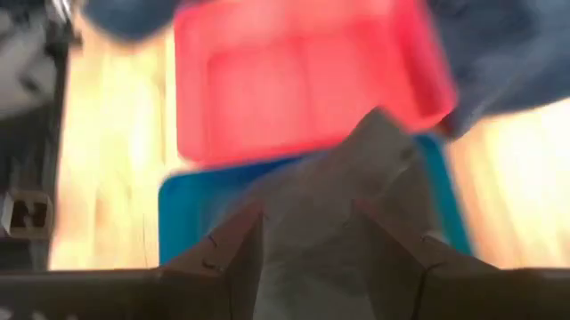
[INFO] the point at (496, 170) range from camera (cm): 29.2
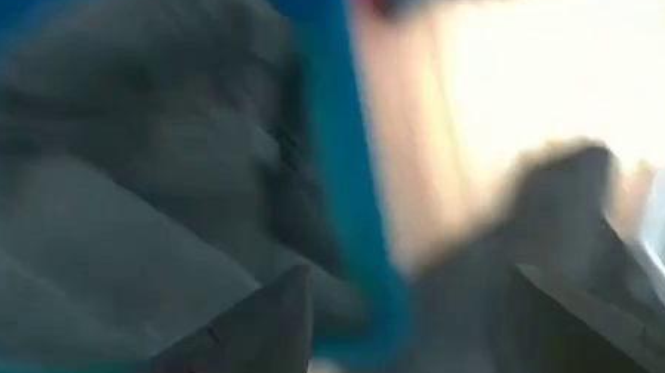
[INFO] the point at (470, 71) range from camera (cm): 28.7
